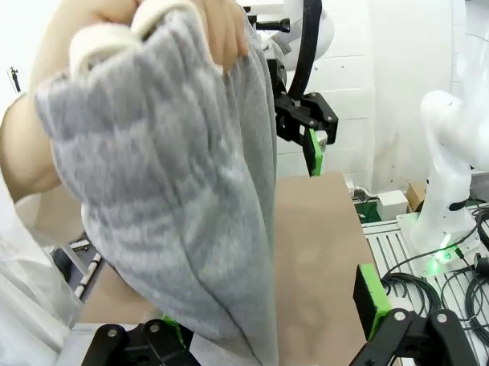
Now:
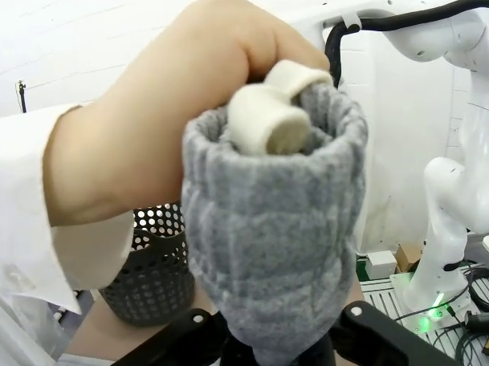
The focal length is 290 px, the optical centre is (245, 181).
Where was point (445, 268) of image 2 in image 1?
[450, 207]
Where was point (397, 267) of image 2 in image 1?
[409, 207]
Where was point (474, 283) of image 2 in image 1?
[483, 224]
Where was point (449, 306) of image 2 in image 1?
[457, 247]
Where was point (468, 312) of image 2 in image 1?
[477, 255]
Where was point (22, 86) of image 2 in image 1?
[14, 71]
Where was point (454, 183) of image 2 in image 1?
[453, 118]
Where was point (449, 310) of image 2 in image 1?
[457, 252]
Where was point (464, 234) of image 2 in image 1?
[468, 172]
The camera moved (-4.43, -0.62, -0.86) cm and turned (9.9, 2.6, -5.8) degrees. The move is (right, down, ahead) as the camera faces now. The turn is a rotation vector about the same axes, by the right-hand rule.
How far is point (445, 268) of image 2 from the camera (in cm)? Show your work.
Match in image 1: (450, 207)
Lens distortion: too large to triangulate
Depth by eye ≈ 54.7 cm
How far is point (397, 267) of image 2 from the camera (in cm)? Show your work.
Match in image 1: (409, 207)
Lens distortion: too large to triangulate
Depth by eye ≈ 142.5 cm
